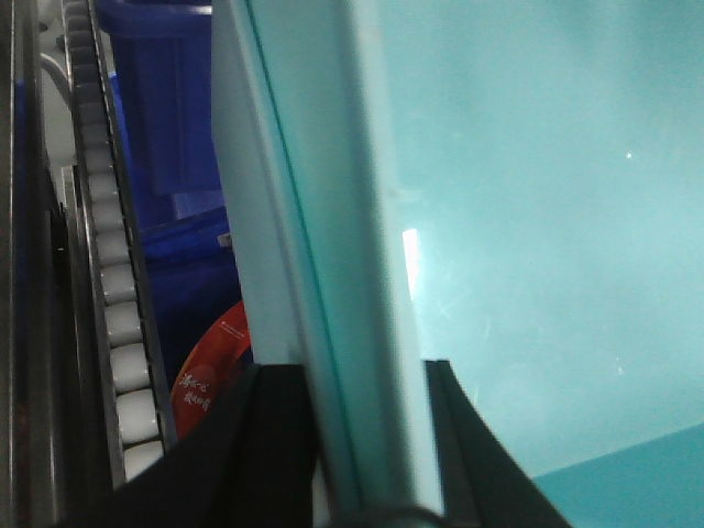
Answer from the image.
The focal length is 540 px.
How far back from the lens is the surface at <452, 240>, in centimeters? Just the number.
19.4
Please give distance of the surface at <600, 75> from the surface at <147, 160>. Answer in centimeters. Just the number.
43.5
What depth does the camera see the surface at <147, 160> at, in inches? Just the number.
21.1
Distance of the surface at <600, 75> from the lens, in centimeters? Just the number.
21.3
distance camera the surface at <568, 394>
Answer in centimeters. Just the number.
21.2
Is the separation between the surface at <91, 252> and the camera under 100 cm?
yes
